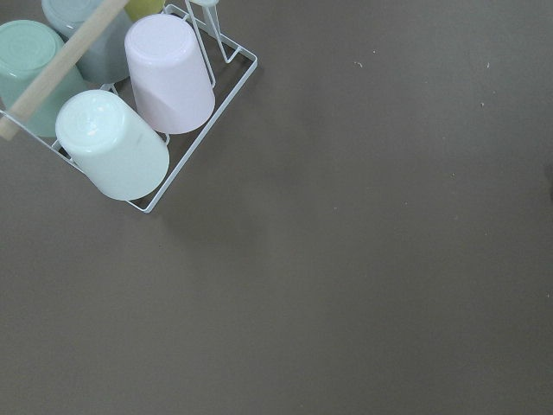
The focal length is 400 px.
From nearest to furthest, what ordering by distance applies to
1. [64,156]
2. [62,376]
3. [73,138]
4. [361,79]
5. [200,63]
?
[73,138] < [200,63] < [62,376] < [64,156] < [361,79]

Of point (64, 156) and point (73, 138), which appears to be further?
point (64, 156)

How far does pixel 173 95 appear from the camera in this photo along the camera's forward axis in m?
0.346

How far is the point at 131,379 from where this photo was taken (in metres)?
0.424

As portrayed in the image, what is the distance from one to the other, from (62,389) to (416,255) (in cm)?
41.0

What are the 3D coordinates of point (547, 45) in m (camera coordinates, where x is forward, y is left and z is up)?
(0.522, -0.354, 0.215)

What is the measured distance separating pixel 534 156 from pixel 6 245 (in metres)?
0.627

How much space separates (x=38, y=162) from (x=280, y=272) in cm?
30.7

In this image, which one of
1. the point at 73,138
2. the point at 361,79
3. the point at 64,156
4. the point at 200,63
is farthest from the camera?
the point at 361,79

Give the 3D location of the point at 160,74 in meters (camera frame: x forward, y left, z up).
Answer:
(0.326, 0.095, 0.110)

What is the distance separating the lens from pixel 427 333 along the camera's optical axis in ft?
1.461

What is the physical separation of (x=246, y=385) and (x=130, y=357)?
0.128 meters

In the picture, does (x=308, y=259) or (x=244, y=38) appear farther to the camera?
(x=244, y=38)

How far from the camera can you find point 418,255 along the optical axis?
0.462 m

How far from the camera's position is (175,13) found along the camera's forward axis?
0.508m

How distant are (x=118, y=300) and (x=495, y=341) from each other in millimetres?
419

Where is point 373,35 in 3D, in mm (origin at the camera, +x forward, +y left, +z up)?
(514, -124, 222)

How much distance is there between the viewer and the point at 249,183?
0.470 m

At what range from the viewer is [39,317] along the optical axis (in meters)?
0.432

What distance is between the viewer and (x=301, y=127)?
0.486 meters

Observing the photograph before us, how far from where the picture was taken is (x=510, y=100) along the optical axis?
504 mm

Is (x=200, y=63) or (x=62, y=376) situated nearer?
(x=200, y=63)

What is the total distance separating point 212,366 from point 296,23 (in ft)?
1.389
